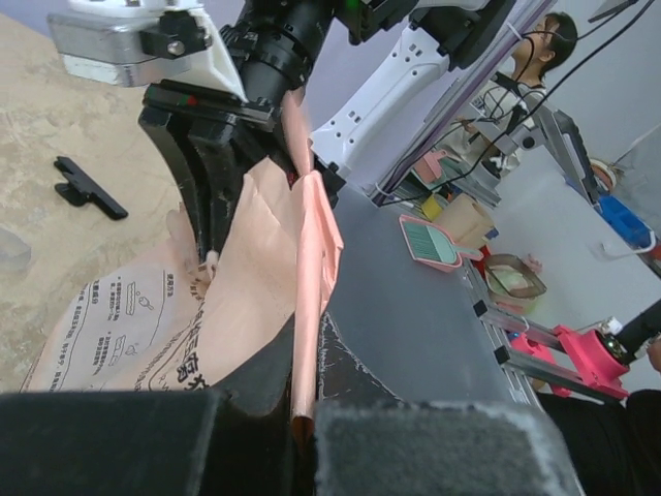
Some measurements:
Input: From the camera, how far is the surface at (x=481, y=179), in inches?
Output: 57.4 inches.
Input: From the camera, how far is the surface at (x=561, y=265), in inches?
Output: 98.0 inches.
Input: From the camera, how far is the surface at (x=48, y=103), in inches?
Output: 20.5 inches.
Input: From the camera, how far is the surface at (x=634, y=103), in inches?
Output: 97.7 inches.
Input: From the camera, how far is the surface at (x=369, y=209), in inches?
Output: 34.2 inches.
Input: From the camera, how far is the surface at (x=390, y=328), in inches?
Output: 24.5 inches.
